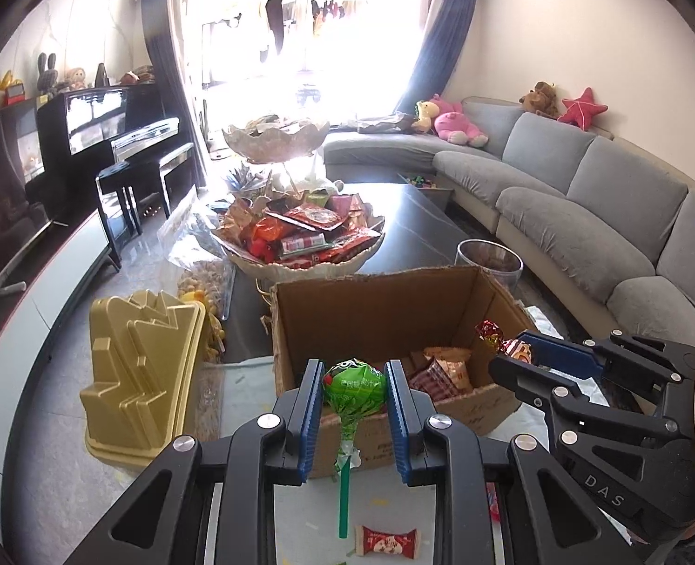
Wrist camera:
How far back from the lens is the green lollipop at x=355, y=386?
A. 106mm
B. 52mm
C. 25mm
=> A.
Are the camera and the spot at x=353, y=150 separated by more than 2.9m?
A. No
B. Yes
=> A.
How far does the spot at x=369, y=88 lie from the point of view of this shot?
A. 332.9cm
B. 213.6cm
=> A.
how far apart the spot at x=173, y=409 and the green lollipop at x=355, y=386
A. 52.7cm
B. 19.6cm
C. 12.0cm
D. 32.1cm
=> B.
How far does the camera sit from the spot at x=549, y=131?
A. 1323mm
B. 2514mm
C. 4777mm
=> A.
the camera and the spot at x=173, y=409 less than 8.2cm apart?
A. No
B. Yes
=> A.
